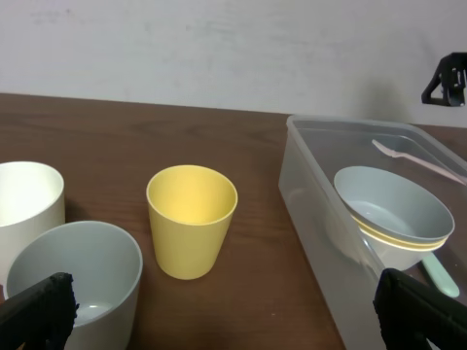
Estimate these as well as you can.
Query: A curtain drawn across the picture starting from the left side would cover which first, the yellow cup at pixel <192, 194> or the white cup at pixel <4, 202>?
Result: the white cup
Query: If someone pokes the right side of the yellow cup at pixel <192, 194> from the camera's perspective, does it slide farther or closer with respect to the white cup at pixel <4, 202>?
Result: closer
